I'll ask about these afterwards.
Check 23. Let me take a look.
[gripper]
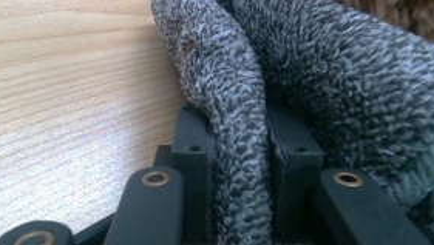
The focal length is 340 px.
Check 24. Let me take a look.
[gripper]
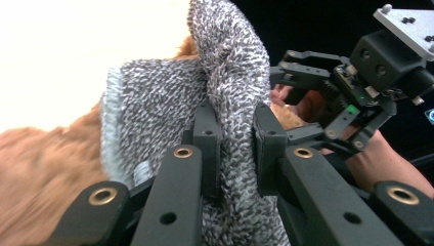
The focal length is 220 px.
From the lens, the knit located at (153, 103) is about 5 inches away.
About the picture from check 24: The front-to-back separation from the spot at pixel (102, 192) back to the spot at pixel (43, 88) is 5 inches.
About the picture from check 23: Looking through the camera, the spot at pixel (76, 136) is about 5 inches away.
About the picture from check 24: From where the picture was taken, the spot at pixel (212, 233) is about 4 inches away.
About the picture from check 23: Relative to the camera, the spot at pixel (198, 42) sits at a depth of 4 inches.
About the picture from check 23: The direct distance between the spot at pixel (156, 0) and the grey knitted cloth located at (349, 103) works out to 3 inches.
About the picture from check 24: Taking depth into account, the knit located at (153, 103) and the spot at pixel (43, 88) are 5 inches apart.
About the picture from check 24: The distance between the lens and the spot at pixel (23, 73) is 7 inches.
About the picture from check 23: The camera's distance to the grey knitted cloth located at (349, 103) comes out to 3 inches.
